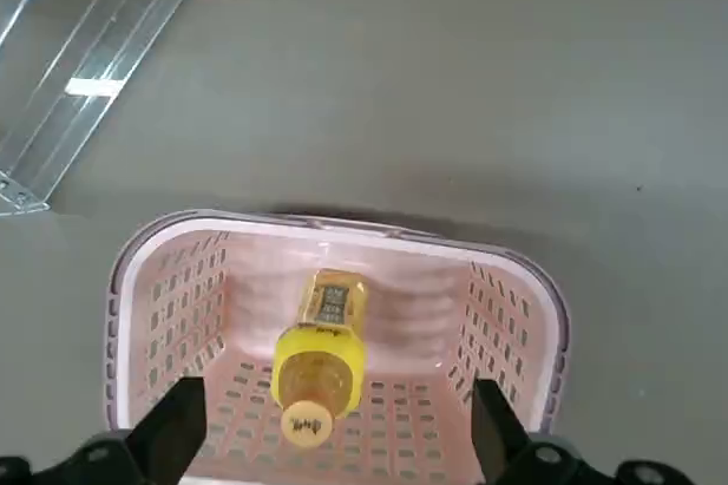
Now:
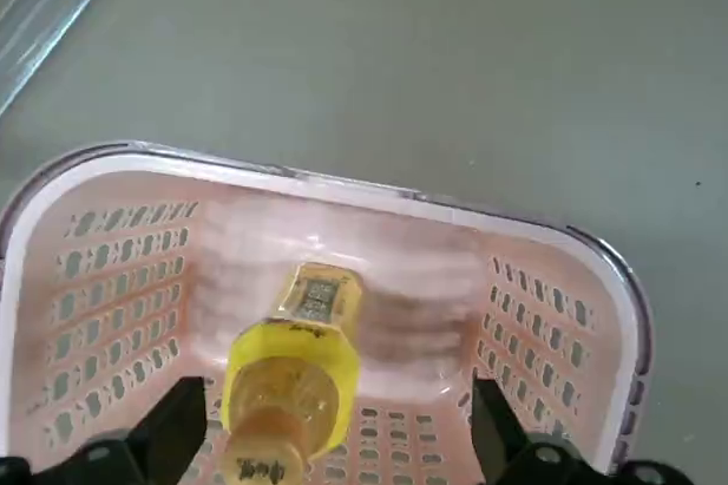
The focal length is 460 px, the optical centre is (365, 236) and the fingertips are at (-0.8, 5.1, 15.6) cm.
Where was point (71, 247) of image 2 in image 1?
[156, 280]
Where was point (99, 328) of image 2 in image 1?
[173, 334]
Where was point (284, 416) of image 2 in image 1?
[316, 391]
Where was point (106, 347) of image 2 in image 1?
[177, 347]
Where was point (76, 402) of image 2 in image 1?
[162, 388]
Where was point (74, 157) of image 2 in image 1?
[161, 222]
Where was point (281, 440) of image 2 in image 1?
[316, 406]
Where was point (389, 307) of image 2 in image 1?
[390, 300]
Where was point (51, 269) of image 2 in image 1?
[145, 298]
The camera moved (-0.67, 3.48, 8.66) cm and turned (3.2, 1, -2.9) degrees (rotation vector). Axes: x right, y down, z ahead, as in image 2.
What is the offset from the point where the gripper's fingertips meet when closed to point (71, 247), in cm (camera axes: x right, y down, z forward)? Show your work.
Same point in image 1: (156, 280)
Lens distortion: small
Corrected for the turn = (156, 280) rotated by (-3.2, -1, 2.9) degrees = (142, 296)
Shift in x = 142 - 71 = 71 px
Pixels from centre = 142 - 365 = -223 px
Depth = (focal length * move right - pixels from centre * move ahead) / shift = (460 * (-0.67) - (-223) * 8.66) / 71 = (-308.2 - (-1931.18)) / 71 = 1622.98 / 71 = 22.9 cm
Right of the camera ~ -14.9 cm
Down from the camera ~ 0.5 cm
From the fingertips = (right, down, depth) - fingertips = (-14.9, 0.5, 22.9) - (-0.8, 5.1, 15.6) = (-14.1, -4.6, 7.3) cm
Is that point where the fingertips would close? no
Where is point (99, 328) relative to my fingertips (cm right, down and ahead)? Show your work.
Same point in image 1: (173, 334)
Lens distortion: small
Corrected for the turn = (173, 334) rotated by (-3.2, -1, 2.9) degrees = (155, 352)
Shift in x = 155 - 99 = 56 px
Pixels from centre = 155 - 365 = -210 px
Depth = (focal length * move right - pixels from centre * move ahead) / shift = (460 * (-0.67) - (-210) * 8.66) / 56 = (-308.2 - (-1818.6)) / 56 = 1510.4 / 56 = 27.0 cm
Right of the camera ~ -15.8 cm
Down from the camera ~ 5.5 cm
From the fingertips = (right, down, depth) - fingertips = (-15.8, 5.5, 27.0) - (-0.8, 5.1, 15.6) = (-15.0, 0.4, 11.4) cm
Is that point where the fingertips would close? no
